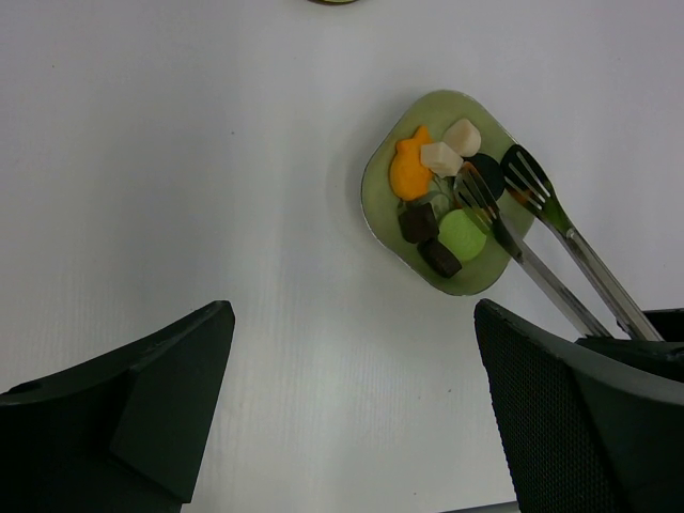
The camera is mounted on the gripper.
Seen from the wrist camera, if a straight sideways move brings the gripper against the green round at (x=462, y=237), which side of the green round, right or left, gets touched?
left

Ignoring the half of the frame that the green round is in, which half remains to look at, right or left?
left

